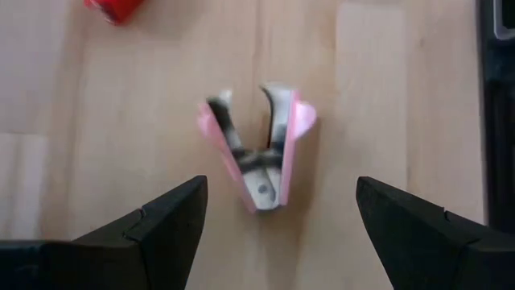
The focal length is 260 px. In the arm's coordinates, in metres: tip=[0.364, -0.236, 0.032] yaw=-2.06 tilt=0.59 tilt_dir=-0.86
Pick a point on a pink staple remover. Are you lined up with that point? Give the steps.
Pink staple remover: at (257, 153)
Going straight down, the gripper lands at: (276, 193)
Offset right in the image: about -0.009 m
Offset up in the image: about 0.018 m
Image right, in the arm's axes = (cos(yaw), sin(yaw)) = (cos(-2.06), sin(-2.06)) = (-0.470, -0.883)
Image up, in the arm's axes = (-sin(yaw), cos(yaw)) = (0.883, -0.470)
Move = offset right * image right + offset up * image up = -0.009 * (-0.470, -0.883) + 0.018 * (0.883, -0.470) = (0.020, -0.001) m
Goal = tip + move = (0.364, -0.236) + (0.020, -0.001) = (0.384, -0.237) m
Length of the move = sqrt(0.020^2 + (-0.001)^2) = 0.02002 m
Lined up (within 0.02 m)? 0.02002 >= 0.02, so no
